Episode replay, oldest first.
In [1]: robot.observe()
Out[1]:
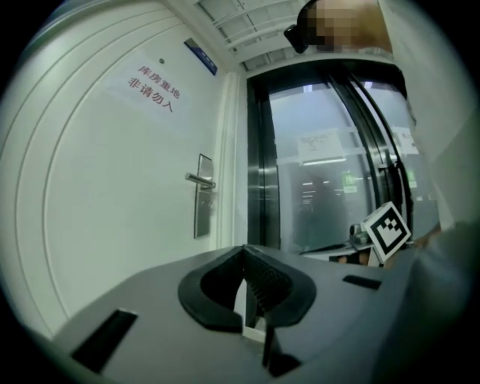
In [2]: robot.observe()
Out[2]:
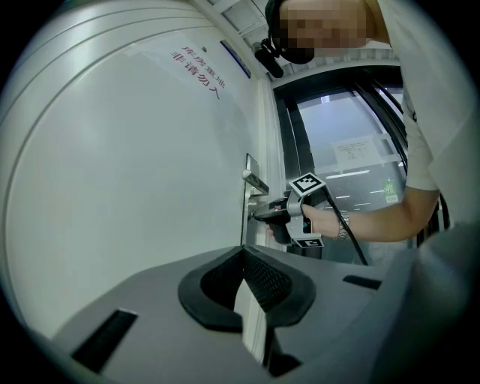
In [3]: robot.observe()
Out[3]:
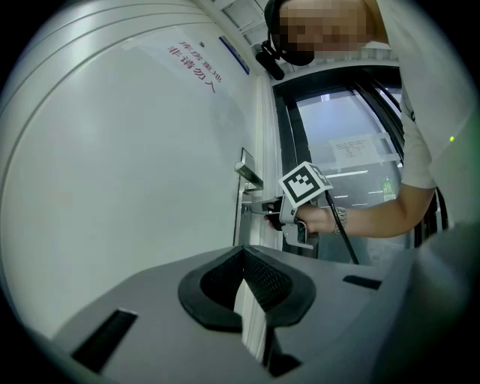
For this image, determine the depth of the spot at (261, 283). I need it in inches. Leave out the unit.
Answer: 3.1
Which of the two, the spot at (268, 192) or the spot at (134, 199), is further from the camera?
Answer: spot at (268, 192)
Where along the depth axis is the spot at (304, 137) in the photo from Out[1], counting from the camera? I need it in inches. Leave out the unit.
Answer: 28.9
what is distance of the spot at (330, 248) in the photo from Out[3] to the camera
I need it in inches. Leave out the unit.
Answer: 19.8
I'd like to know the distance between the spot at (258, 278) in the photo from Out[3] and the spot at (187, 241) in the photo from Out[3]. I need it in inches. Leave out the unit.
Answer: 5.7
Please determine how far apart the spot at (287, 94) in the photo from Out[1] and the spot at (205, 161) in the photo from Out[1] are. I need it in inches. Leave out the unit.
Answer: 44.1
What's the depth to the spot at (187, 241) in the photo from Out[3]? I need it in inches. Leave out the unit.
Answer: 7.1
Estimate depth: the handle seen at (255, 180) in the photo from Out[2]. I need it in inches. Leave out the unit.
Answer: 9.7
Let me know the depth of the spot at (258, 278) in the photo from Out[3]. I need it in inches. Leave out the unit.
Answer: 3.2
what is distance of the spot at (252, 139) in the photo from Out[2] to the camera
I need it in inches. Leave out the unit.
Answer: 16.4
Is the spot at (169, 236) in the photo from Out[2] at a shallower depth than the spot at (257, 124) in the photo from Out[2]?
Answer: yes
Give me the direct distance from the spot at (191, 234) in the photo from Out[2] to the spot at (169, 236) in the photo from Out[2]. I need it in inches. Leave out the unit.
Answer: 1.5
